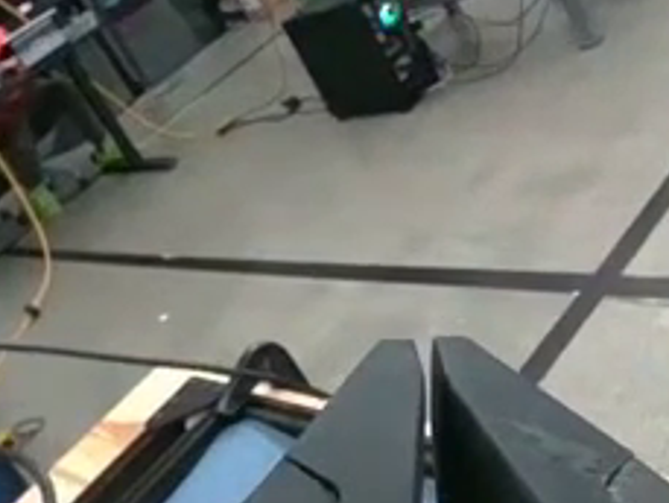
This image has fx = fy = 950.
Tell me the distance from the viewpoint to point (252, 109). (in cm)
473.1 cm.

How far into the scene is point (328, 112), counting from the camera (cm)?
It's about 400.7 cm away.

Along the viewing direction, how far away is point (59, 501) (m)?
I'd say 0.789 m.

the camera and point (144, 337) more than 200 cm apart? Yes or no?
yes

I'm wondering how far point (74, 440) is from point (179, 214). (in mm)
Estimated: 1385 mm.

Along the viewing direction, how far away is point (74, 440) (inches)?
The depth is 110.6 in.

